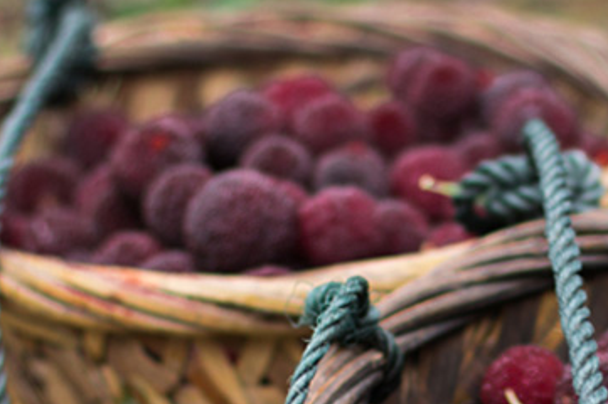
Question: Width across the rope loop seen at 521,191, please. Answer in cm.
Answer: Around 2.0 cm

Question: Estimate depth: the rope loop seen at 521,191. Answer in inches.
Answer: Around 21.6 in

